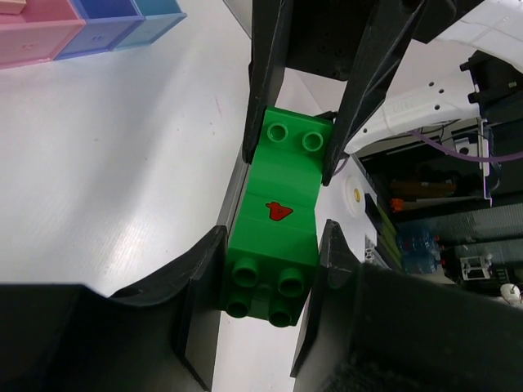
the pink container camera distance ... 0.263 meters
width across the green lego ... 0.030 meters
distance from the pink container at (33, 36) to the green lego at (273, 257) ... 0.291 meters
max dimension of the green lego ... 0.088 meters
